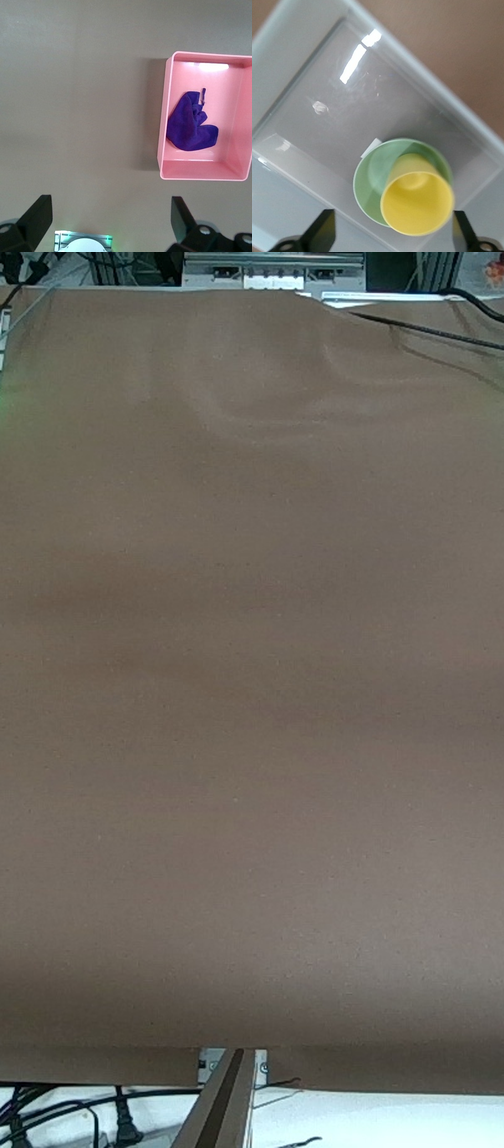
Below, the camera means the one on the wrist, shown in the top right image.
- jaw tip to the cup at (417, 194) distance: 0.15 meters
